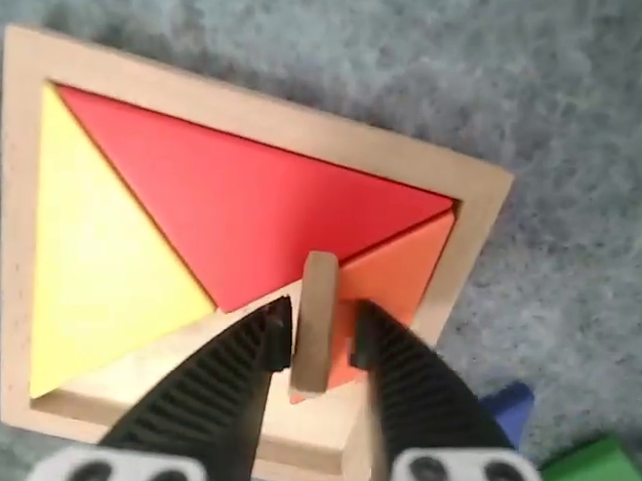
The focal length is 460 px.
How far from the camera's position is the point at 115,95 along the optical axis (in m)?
0.108

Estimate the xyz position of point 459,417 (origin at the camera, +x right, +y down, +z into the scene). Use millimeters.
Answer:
(25, 32, 86)

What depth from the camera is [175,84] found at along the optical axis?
4.20 inches

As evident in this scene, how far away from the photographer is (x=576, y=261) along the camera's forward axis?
134 millimetres

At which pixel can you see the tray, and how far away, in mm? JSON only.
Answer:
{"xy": [251, 110], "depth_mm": 109}

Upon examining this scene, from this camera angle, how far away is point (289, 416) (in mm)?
157

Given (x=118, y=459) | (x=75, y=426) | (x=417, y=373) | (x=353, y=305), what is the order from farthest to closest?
(x=75, y=426)
(x=353, y=305)
(x=417, y=373)
(x=118, y=459)

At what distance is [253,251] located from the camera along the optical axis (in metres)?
0.122

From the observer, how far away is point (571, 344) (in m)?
0.146

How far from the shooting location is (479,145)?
120 millimetres

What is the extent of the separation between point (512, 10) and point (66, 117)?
0.349 feet

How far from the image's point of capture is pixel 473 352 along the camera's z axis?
149 mm

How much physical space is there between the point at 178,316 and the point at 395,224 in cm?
6.5

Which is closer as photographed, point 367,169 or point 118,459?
point 118,459

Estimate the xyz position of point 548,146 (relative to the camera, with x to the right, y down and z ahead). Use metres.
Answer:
(0.058, -0.024, 0.120)

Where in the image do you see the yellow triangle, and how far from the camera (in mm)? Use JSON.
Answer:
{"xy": [97, 250], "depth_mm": 123}

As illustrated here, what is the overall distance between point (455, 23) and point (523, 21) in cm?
1.5

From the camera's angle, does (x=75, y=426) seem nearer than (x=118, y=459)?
No

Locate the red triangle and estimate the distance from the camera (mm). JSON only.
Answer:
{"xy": [262, 203], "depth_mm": 117}

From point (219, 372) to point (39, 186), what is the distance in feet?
0.223
